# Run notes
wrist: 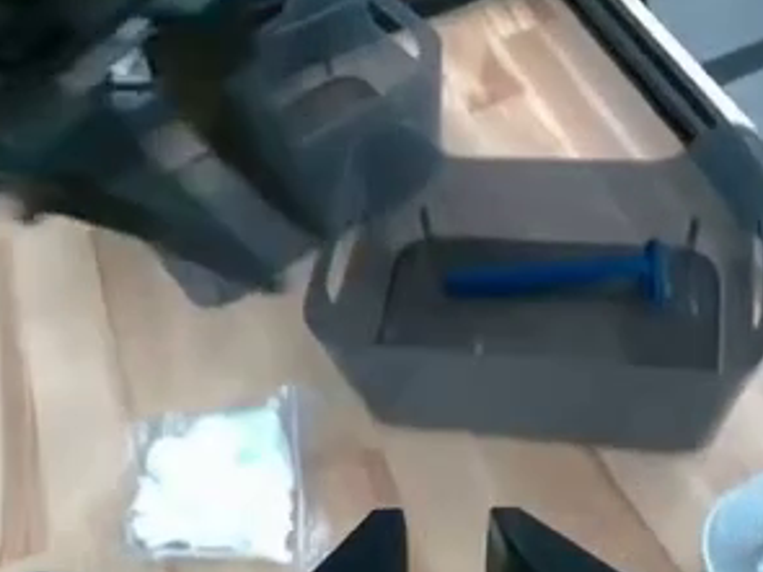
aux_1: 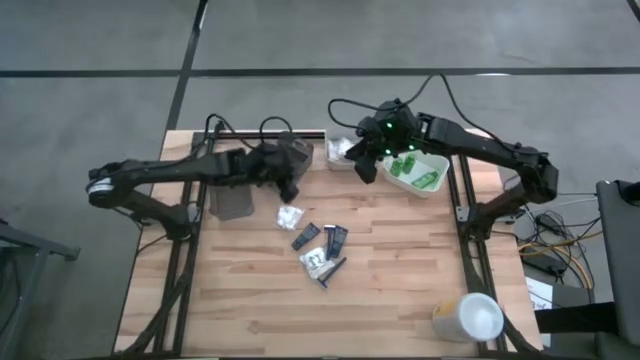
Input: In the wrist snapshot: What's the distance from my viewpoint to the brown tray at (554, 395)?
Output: 0.363 m
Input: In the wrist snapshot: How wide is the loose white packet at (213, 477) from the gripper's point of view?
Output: 0.082 m
